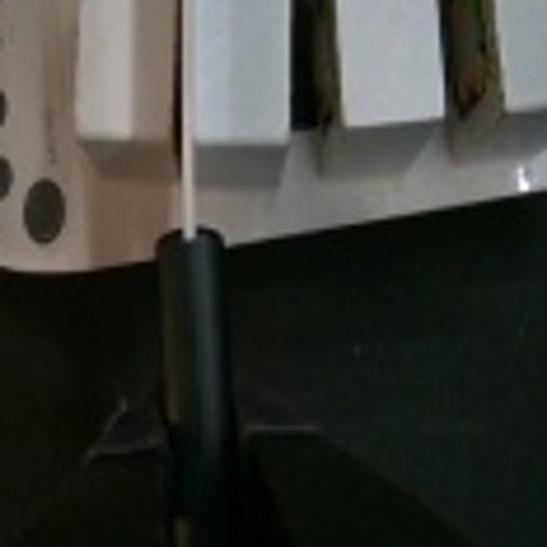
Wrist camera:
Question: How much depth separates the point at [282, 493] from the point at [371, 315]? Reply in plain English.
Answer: 5.1 inches more distance.

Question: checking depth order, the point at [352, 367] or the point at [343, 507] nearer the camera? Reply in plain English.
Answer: the point at [343, 507]

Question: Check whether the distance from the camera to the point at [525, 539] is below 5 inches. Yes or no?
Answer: no

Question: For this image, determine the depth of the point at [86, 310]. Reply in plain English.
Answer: Somewhere near 8.8 inches.

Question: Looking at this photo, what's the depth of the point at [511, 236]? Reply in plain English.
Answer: 9.1 inches from the camera.

